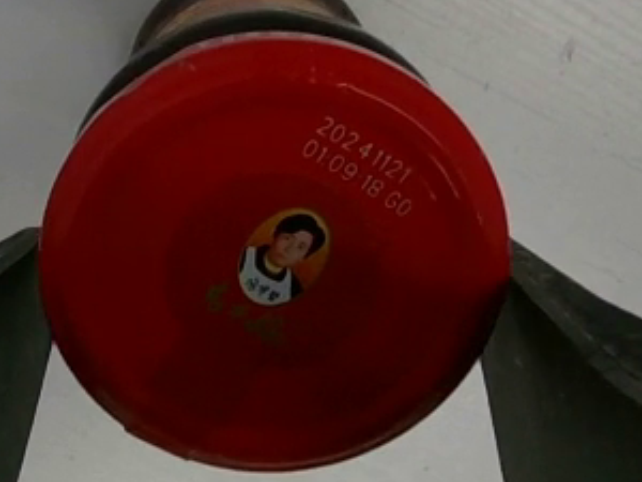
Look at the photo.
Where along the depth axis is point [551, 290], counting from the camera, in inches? 5 in.
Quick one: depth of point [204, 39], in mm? 118 mm, roughly.
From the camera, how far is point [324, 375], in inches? 5 in, roughly.
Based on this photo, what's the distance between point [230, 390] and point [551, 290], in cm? Around 5 cm.
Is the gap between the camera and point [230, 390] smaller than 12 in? yes
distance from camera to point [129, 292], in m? Point [129, 292] sits about 0.12 m away.
